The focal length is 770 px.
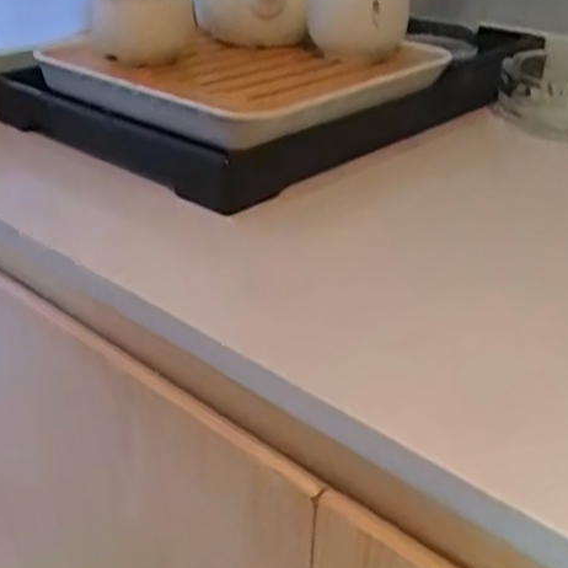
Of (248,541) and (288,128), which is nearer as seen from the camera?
(248,541)

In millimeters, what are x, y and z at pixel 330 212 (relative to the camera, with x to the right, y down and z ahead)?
(27, -42, 453)

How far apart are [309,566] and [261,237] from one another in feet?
0.609

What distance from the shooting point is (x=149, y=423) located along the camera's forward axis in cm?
36.5

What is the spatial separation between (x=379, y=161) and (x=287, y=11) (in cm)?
13.3

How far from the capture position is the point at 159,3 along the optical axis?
58.4 centimetres

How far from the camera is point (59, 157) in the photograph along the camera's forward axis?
462 millimetres

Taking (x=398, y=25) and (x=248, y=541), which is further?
(x=398, y=25)

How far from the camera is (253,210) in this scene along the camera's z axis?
0.396 meters

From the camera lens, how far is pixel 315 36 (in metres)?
0.486

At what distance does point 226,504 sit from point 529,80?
375mm

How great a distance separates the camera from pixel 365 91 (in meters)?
0.444

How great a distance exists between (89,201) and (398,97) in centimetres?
20.0

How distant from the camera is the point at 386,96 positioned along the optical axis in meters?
0.463

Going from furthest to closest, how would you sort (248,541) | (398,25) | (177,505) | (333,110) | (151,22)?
(151,22) > (398,25) > (333,110) > (177,505) > (248,541)

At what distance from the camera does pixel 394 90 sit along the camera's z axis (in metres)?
0.463

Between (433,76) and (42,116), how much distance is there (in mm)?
244

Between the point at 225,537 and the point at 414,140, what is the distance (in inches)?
10.59

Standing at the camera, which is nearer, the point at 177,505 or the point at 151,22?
the point at 177,505

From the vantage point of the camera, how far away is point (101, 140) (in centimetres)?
45.7

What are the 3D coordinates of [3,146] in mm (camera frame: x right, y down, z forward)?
(-178, -87, 484)

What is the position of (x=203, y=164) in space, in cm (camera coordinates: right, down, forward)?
(-4.2, -6.3, 40.2)

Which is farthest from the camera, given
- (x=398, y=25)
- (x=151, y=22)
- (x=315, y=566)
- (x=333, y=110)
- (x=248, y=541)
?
(x=151, y=22)
